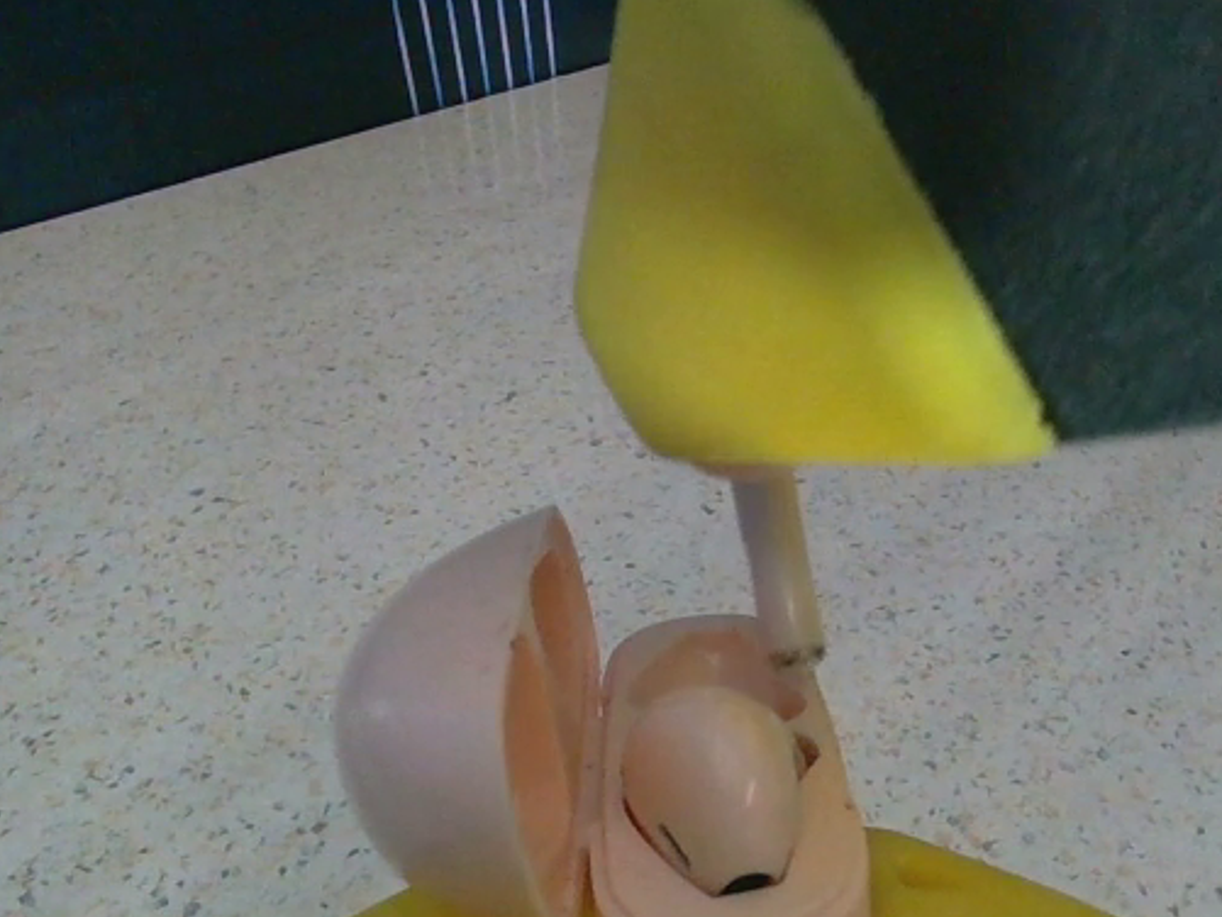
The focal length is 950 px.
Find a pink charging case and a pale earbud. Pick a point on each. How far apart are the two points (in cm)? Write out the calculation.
Pink charging case: pixel (481, 727), depth ≈ 5.8 cm
Pale earbud: pixel (711, 764), depth ≈ 6.5 cm
Difference in the image plane ≈ 1.5 cm
Depth difference = 6.5 - 5.8 = 0.7 cm
Straight-line distance = √(difference in the image plane² + depth difference²) = √(1.5² + 0.7²) = 1.7 cm
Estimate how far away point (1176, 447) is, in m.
0.338
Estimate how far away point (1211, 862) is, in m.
0.217
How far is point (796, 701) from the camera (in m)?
0.084
